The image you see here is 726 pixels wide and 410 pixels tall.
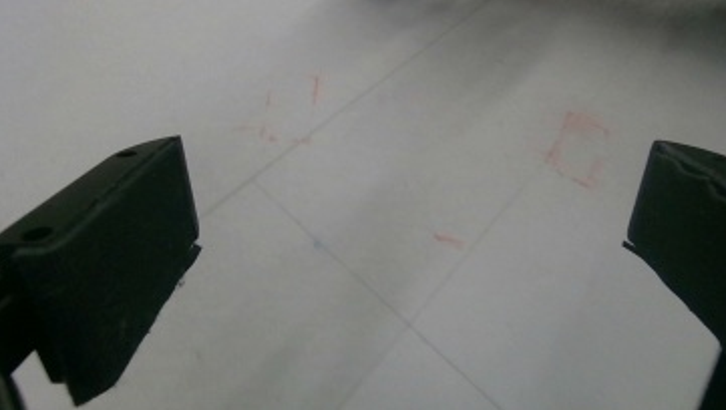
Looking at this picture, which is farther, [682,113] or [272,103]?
[682,113]

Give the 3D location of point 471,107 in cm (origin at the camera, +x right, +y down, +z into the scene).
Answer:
(5.9, -5.3, 23.2)

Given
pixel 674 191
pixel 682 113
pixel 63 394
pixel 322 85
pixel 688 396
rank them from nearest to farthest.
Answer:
1. pixel 674 191
2. pixel 63 394
3. pixel 688 396
4. pixel 322 85
5. pixel 682 113

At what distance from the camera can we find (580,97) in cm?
24.5

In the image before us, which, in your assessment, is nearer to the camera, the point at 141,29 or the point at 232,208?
the point at 232,208

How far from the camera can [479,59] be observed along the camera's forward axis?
0.249m

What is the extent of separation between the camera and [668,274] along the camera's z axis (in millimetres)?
77

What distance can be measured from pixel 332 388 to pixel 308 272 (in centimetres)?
4.5

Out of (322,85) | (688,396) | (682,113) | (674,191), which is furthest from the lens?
(682,113)

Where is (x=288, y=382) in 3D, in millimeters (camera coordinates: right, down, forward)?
(-27, 64, 159)

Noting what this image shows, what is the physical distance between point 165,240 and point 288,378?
0.099m

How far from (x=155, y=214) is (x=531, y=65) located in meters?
0.239

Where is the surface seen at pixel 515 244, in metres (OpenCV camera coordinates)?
(0.070, 0.018, 0.196)

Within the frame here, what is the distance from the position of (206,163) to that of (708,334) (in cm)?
23.6

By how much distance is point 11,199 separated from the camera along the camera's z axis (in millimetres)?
180

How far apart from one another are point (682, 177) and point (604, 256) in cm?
14.2

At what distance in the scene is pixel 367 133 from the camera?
8.47 inches

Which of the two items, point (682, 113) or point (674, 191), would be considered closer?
point (674, 191)

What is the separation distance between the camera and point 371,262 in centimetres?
18.5

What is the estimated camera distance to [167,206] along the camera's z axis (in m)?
0.080

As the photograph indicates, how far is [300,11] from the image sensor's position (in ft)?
0.823

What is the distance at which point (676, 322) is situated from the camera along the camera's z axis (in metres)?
0.187

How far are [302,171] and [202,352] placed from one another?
8.5 cm
